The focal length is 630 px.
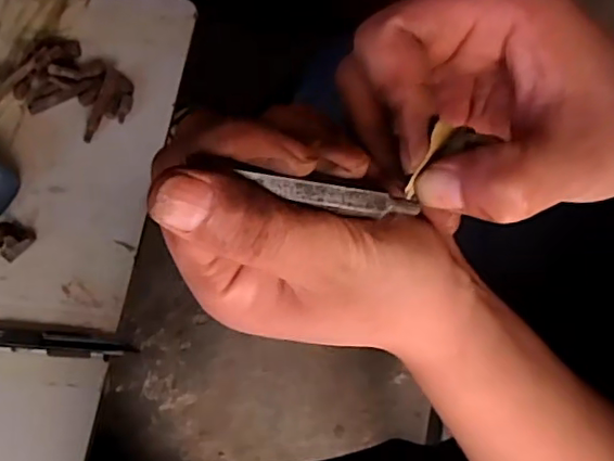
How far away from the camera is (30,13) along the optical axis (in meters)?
0.624

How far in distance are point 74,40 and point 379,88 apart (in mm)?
505

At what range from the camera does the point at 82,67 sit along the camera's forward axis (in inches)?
23.32

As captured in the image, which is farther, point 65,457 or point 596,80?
point 65,457

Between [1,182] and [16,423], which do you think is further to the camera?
[1,182]

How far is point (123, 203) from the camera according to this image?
1.772ft

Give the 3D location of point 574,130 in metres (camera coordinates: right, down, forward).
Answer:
(0.078, -0.029, 0.192)

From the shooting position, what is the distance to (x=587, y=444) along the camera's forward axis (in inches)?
10.15

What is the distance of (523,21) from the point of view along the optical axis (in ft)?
0.632

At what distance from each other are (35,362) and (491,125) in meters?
0.385

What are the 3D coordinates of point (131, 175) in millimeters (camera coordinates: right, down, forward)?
(-156, -49, 554)

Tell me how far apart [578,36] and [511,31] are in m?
0.020

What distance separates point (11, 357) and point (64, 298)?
0.060 metres

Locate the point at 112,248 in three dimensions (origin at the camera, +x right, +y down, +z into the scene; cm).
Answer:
(-16.3, 1.6, 51.8)

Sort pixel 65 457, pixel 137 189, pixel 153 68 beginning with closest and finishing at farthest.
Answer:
pixel 65 457, pixel 137 189, pixel 153 68

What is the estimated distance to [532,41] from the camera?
0.195 meters

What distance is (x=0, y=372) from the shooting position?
1.519ft

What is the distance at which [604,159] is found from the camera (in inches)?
7.67

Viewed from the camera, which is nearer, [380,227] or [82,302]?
[380,227]

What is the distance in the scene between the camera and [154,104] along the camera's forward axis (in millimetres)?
592

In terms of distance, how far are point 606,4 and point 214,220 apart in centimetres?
127.7

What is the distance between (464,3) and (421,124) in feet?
0.123

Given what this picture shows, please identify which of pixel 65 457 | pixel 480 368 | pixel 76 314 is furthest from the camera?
pixel 76 314
